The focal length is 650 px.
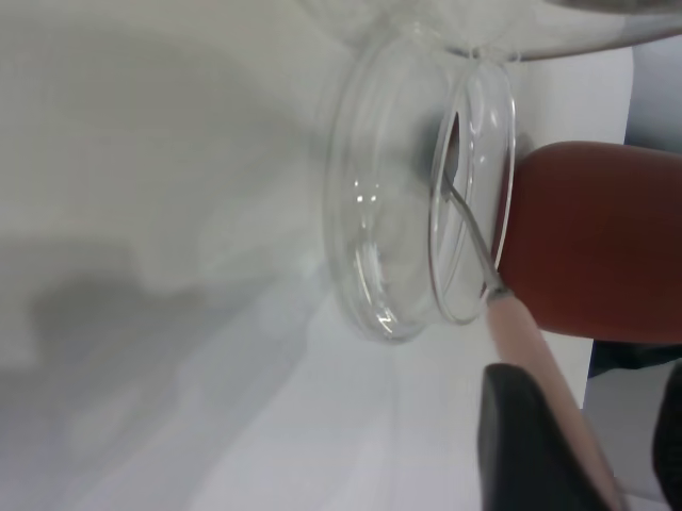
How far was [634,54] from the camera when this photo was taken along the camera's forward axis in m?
0.83

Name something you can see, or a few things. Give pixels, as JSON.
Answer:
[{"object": "pink handle", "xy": [522, 335]}]

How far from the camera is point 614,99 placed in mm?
668

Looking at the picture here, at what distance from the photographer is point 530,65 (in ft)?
1.06

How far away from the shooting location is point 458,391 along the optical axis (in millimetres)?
303

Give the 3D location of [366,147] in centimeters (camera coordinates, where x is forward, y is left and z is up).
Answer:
(18.3, -0.5, 3.3)

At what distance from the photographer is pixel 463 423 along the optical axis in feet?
1.04

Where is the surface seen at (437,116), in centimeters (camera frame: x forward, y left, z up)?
(22.4, -3.1, 5.0)

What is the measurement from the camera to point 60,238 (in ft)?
0.33

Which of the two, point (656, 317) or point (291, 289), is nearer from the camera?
point (291, 289)

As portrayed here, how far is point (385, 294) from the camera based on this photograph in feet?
0.70

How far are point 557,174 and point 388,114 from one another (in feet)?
0.41

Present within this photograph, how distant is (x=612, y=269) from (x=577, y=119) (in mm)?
226

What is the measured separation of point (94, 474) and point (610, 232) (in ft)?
0.72

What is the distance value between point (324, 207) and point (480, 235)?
12.6 cm

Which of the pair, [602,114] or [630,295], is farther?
[602,114]

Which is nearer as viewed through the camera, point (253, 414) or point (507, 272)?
point (253, 414)

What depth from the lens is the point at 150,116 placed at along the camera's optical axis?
0.374 ft
